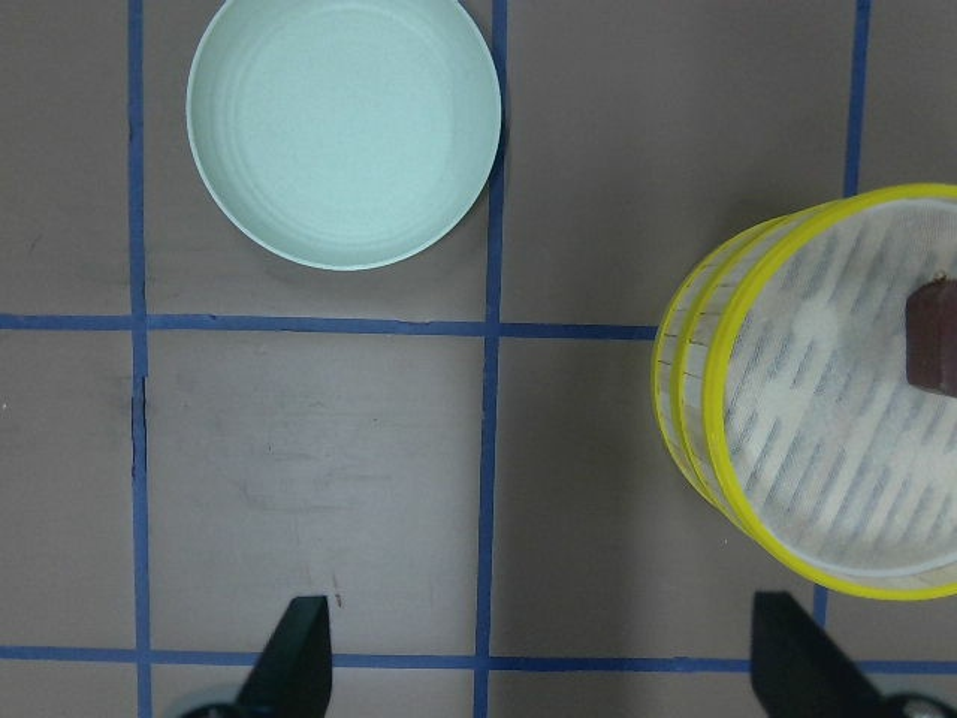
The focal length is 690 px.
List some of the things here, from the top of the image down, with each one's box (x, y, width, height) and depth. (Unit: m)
1. light green plate: [187, 0, 314, 269]; 0.463 m
2. yellow rimmed mesh basket: [652, 184, 305, 416]; 0.396 m

